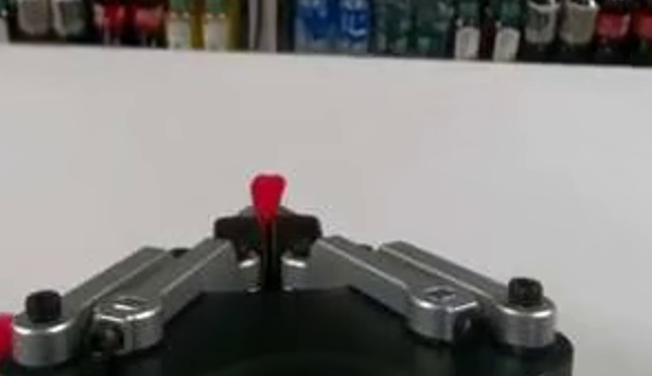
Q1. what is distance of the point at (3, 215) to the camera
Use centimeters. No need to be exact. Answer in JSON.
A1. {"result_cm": 38}

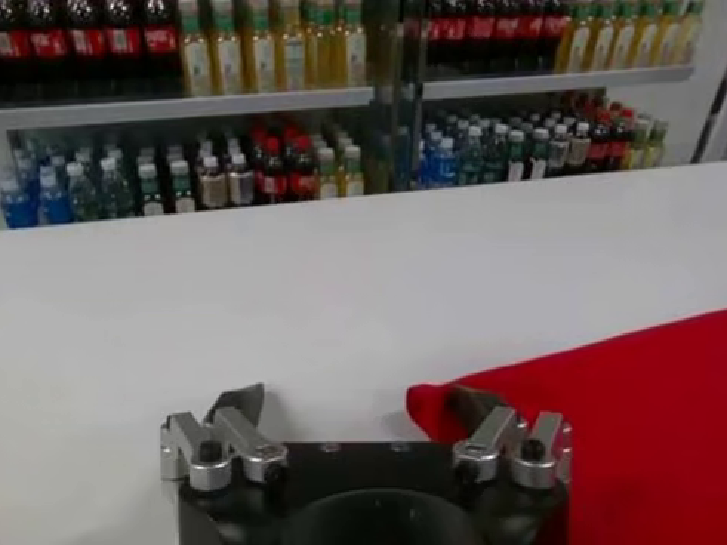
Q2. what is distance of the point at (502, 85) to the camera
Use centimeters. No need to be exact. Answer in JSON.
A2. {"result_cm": 129}

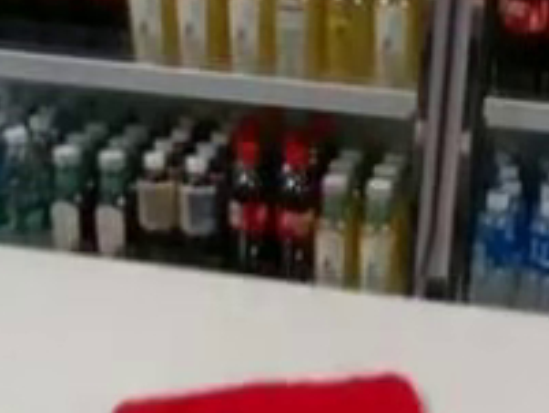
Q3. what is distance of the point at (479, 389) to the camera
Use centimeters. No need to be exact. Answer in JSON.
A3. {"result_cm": 46}

